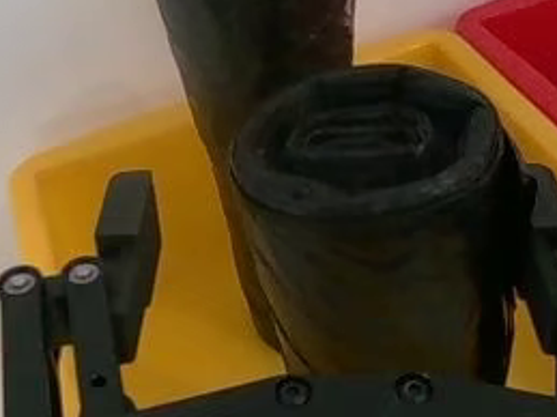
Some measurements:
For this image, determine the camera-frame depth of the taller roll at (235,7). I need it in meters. 0.207 meters
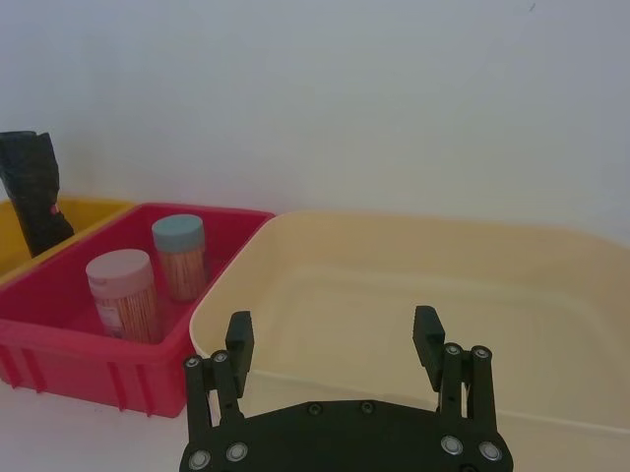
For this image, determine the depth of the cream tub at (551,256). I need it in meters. 0.342 meters
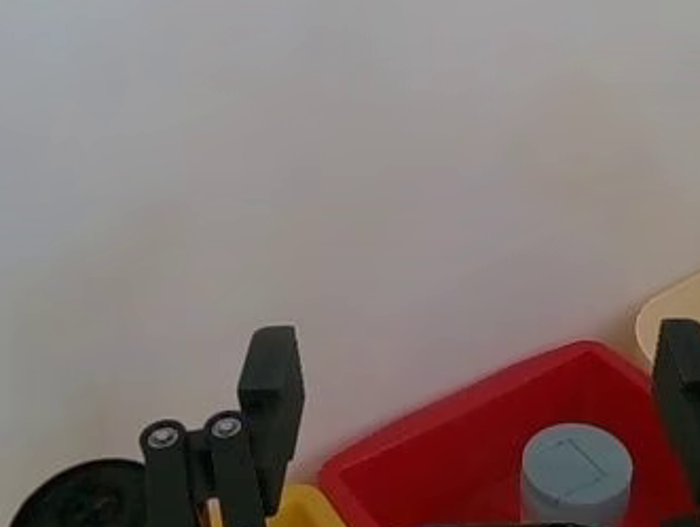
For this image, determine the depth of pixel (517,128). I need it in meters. 0.386 meters
